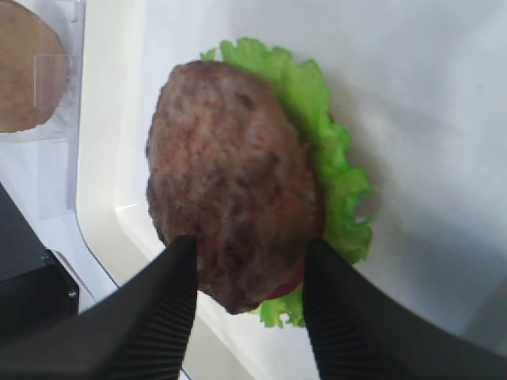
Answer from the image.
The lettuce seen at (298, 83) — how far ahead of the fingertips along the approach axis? 25mm
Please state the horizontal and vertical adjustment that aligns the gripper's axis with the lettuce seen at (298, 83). right: 15mm, up: 51mm
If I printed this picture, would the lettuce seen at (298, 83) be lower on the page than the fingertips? no
